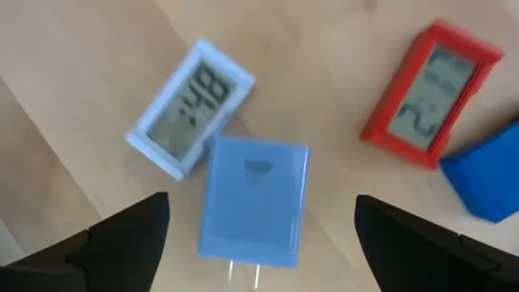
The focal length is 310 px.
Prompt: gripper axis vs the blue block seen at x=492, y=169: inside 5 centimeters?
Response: no

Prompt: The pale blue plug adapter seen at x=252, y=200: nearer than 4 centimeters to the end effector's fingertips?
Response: yes

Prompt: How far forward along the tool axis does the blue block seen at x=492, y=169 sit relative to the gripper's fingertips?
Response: Close to 3.4 centimeters.

